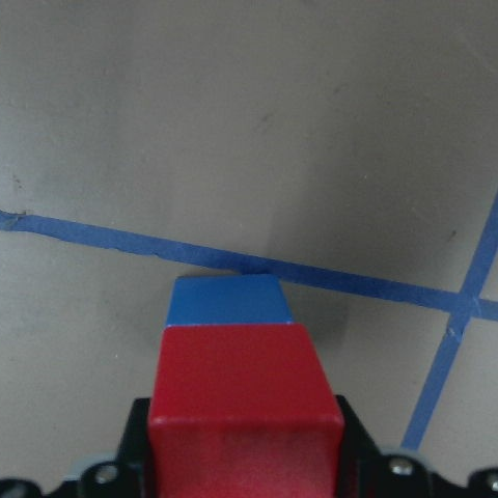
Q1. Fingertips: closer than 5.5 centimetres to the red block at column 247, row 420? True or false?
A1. true

